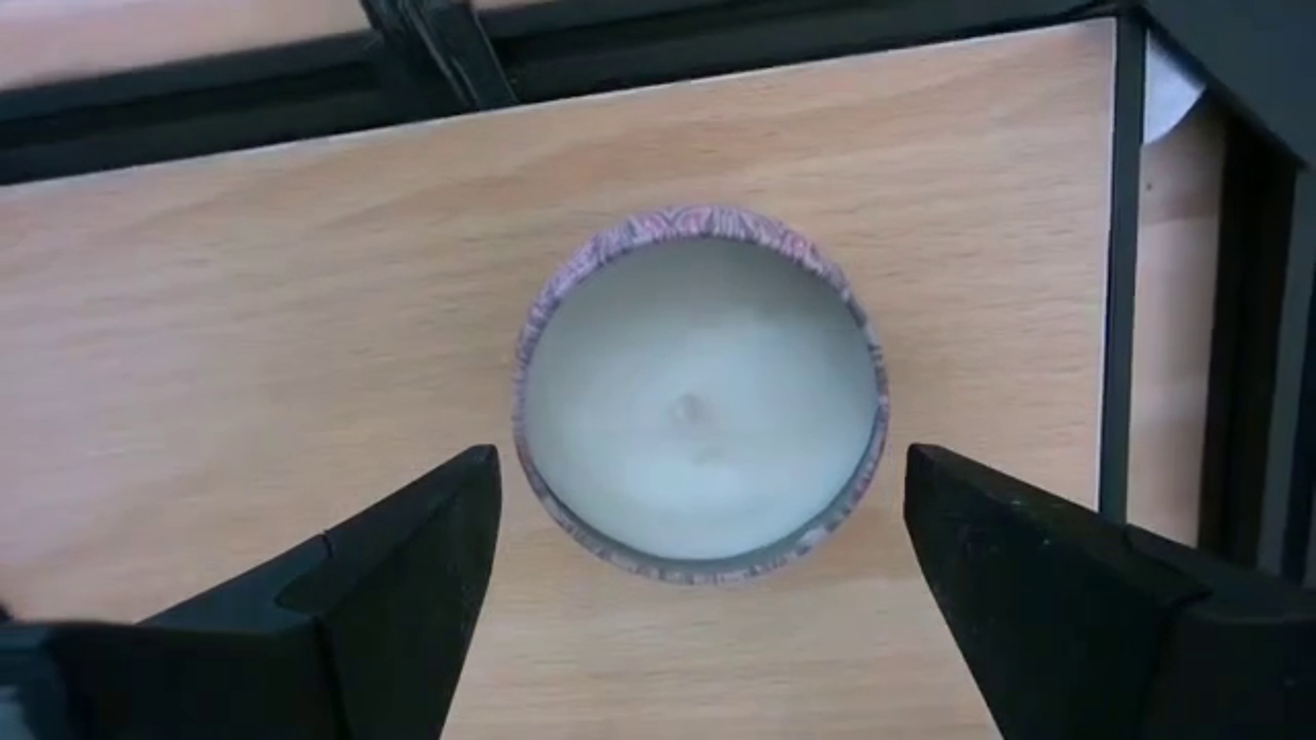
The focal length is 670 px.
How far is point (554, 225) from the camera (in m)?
0.13
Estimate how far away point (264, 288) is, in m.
0.14
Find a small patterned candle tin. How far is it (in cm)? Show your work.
Location: (700, 381)
Endpoints: (515, 395), (887, 395)
Size in pixels = 887 - 515 = 372 px
True size ~ 6.1 cm
Distance from the camera = focal length * true size / size in pixels = 670 * 6.1 / 372 = 11.0 cm
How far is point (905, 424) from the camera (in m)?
0.14
